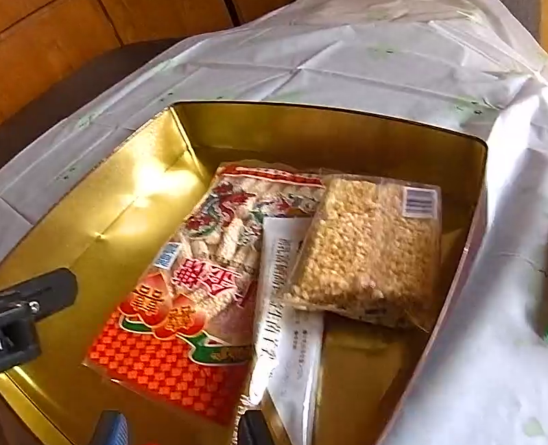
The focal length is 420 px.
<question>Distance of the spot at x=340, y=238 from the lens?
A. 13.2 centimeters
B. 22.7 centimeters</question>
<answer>B</answer>
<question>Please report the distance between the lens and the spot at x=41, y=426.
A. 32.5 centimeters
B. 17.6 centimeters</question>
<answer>B</answer>
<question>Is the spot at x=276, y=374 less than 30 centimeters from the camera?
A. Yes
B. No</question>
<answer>A</answer>
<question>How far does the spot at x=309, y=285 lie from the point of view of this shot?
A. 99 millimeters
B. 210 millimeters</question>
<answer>B</answer>
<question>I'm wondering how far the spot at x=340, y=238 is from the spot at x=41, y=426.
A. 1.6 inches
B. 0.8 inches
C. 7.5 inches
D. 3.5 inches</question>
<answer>C</answer>
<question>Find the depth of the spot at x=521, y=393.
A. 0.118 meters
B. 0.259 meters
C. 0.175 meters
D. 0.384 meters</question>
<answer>C</answer>
